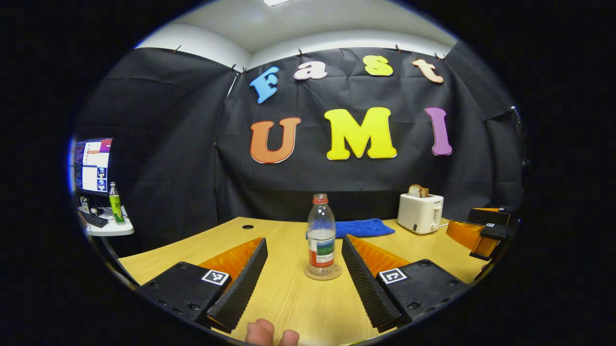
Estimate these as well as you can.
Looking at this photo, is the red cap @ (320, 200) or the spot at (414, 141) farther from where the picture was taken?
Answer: the spot at (414, 141)
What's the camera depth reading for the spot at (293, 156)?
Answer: 0.744 meters
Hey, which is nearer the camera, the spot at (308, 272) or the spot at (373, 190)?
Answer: the spot at (308, 272)
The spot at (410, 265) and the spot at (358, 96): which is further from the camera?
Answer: the spot at (358, 96)
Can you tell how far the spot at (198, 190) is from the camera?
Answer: 0.717 meters
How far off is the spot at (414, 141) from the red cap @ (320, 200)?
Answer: 0.652 meters
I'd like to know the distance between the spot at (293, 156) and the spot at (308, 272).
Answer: 0.582 meters
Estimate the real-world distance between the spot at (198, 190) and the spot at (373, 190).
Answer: 0.916 meters
